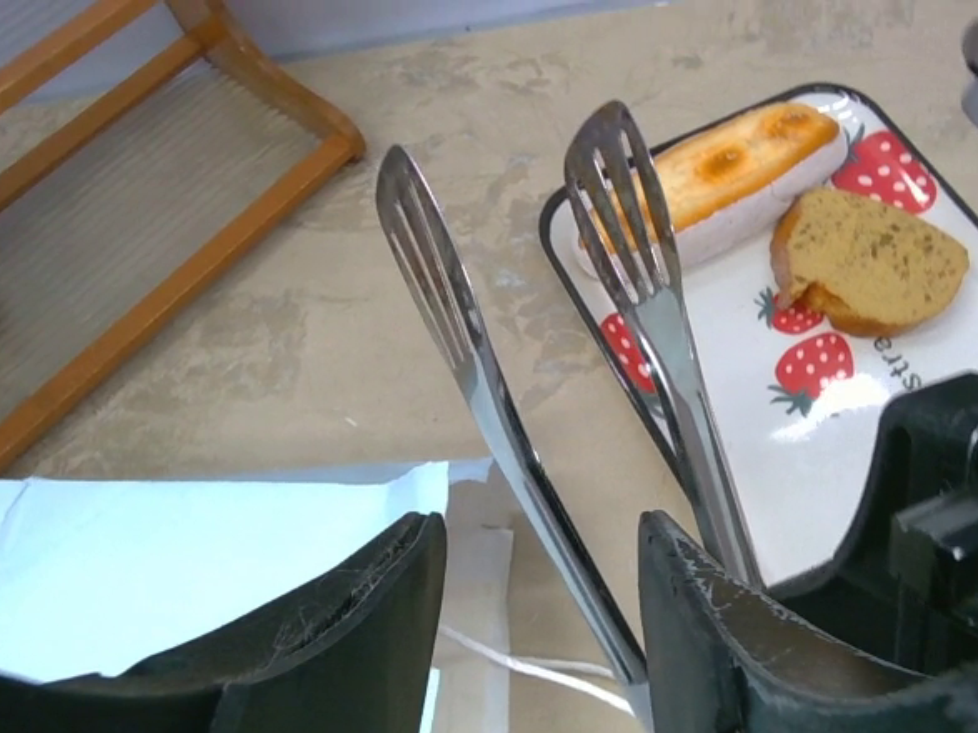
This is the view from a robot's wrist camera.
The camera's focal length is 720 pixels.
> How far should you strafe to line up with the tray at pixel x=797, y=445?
Right: 6 in.
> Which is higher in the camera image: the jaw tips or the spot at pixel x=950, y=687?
The jaw tips.
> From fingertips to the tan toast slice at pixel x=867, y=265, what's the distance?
About 15 in.
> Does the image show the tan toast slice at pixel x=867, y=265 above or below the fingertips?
Above.
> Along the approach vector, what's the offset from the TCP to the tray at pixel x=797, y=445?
About 7 in.
